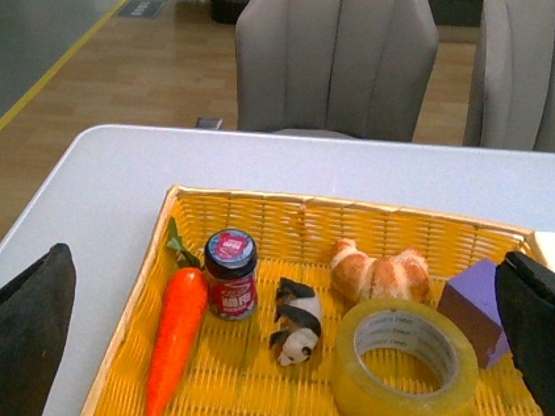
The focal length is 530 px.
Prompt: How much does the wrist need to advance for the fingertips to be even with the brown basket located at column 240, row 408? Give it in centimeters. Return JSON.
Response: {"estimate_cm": 18.6}

